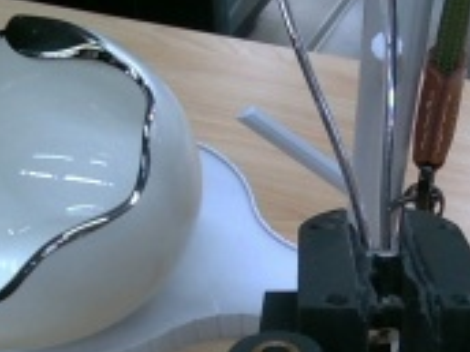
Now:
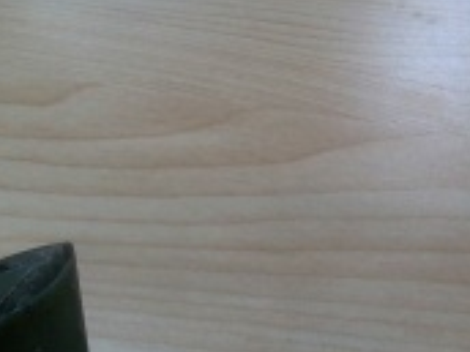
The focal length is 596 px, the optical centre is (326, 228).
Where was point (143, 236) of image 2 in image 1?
out of view
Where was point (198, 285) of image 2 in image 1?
out of view
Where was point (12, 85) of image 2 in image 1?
out of view
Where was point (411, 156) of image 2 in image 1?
out of view
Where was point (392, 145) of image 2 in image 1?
out of view
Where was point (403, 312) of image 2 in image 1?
out of view
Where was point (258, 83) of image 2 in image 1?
out of view
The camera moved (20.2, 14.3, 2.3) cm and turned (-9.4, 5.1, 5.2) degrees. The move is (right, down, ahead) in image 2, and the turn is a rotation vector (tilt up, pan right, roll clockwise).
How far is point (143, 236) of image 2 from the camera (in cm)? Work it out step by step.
Same point in image 1: out of view, so can't triangulate
Depth ≈ 15.6 cm
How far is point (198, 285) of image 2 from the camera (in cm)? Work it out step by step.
Same point in image 1: out of view, so can't triangulate
Depth ≈ 14.7 cm
